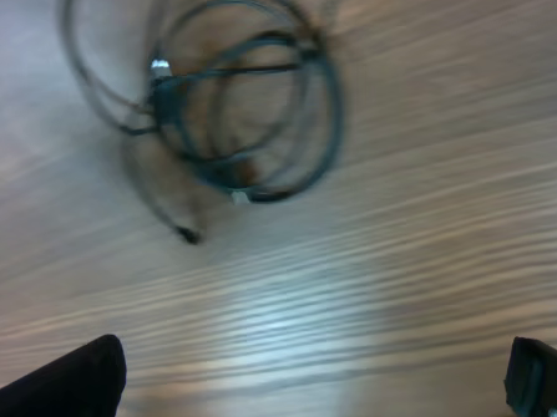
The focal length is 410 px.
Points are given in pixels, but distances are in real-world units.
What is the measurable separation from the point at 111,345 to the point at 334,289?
9.49 inches

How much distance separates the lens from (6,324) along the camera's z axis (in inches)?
17.74

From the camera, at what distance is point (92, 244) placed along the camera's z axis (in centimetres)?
37.2

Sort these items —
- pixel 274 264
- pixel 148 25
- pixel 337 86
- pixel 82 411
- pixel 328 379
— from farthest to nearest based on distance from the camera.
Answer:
pixel 328 379, pixel 274 264, pixel 148 25, pixel 337 86, pixel 82 411

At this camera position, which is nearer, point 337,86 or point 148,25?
point 337,86

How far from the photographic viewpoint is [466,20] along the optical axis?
0.726 ft

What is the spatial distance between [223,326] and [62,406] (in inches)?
11.72

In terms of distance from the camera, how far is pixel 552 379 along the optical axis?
7.4 centimetres

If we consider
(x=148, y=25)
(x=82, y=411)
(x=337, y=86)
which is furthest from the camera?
(x=148, y=25)

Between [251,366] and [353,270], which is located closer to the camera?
[353,270]

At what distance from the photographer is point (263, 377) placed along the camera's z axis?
37.8 cm

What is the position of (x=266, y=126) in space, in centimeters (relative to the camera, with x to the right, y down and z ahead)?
(-0.8, -5.7, 28.2)

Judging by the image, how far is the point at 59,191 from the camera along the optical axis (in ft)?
1.18

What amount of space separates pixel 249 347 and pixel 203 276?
0.08 m

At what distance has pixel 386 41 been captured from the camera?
23.9cm

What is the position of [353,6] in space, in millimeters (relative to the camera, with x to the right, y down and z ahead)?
(45, -121, 237)

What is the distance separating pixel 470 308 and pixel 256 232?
0.17 metres

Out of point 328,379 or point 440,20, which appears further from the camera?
point 328,379

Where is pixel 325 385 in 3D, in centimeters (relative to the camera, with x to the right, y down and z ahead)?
(4.3, 15.9, 36.0)

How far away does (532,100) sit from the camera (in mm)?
226

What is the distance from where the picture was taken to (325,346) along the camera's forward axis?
1.124ft

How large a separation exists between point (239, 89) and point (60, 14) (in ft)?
0.45

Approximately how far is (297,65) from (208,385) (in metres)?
0.31
